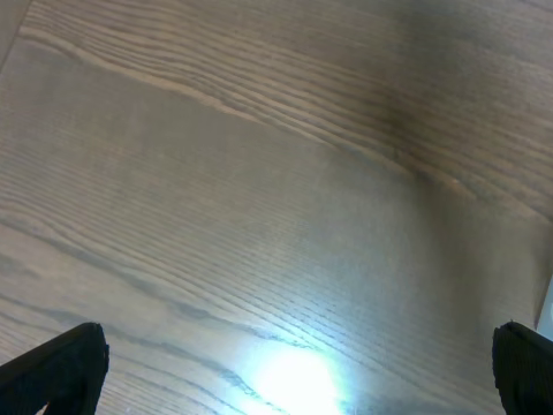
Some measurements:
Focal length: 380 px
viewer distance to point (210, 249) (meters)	0.37
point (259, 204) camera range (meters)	0.37
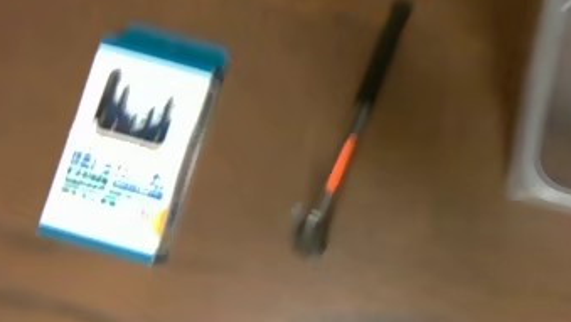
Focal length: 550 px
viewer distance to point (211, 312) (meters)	0.36
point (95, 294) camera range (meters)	0.38
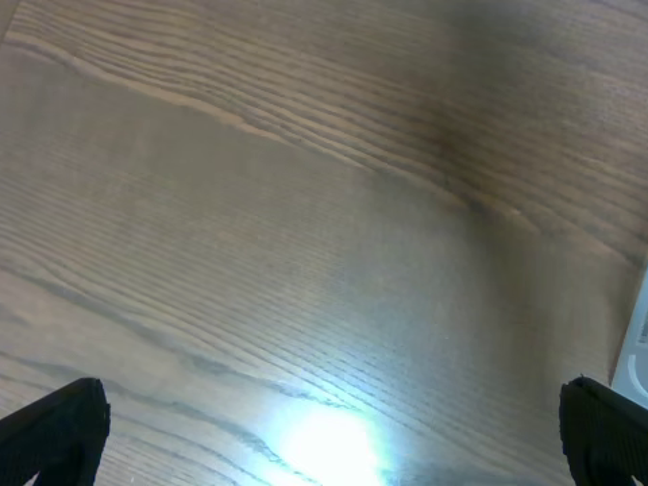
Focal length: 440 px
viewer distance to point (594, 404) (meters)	0.08
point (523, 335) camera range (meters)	0.33
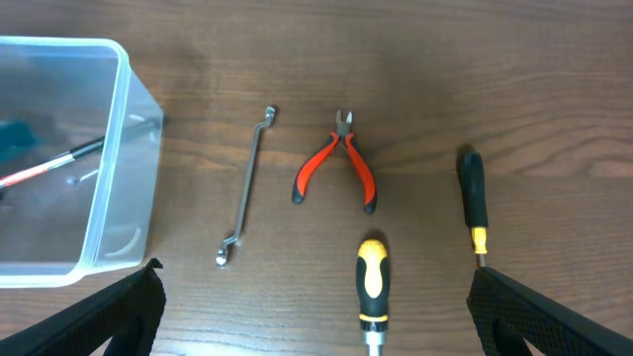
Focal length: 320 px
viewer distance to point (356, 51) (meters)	0.36
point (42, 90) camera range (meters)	0.31
